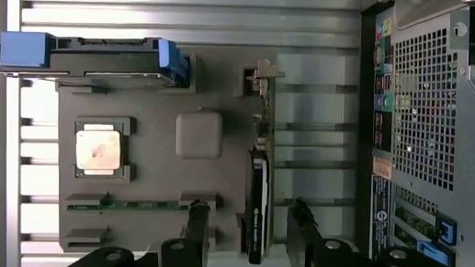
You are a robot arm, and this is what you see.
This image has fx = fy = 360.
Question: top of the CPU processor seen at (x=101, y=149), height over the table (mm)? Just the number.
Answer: 24

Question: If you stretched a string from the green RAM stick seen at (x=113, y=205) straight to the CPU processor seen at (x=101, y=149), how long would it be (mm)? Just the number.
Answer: 56

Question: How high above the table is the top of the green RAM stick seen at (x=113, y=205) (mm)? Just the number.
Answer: 31

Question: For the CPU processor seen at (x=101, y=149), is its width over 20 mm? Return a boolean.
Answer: True

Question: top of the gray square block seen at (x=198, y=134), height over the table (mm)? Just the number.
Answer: 146

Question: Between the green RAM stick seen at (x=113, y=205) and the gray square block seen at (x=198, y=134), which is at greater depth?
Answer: green RAM stick

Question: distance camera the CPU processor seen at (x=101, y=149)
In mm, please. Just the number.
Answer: 349

